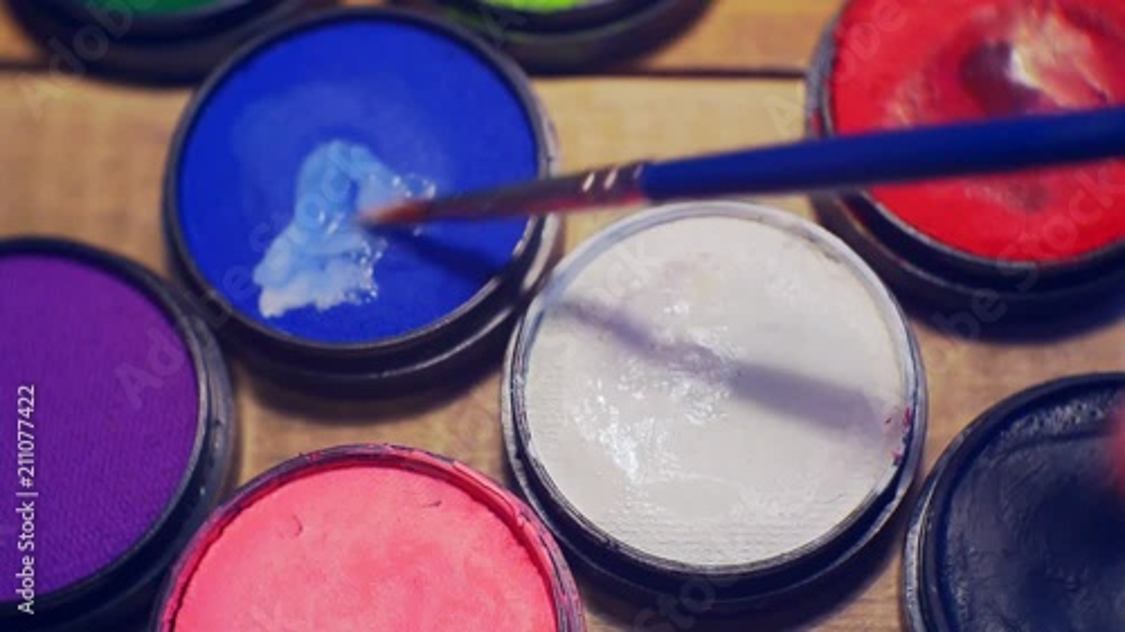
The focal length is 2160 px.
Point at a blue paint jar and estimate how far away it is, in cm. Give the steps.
Position in the image: (340, 163)
Edges: (286, 383), (426, 19)
Size in the image = √((426 - 286)² + (383 - 19)²) = 390 px
Physical size ≈ 5.3 cm
Depth = focal length · physical size / size in the image = 2160 · 5.3 / 390 = 29.4 cm
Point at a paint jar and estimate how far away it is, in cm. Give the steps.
Position in the image: (714, 405)
Edges: (502, 401), (925, 410)
Size in the image = √((925 - 502)² + (410 - 401)²) = 423 px
Physical size ≈ 5.4 cm
Depth = focal length · physical size / size in the image = 2160 · 5.4 / 423 = 27.6 cm
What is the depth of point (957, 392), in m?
0.287
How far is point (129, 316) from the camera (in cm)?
28.4
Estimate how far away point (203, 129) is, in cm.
29.5
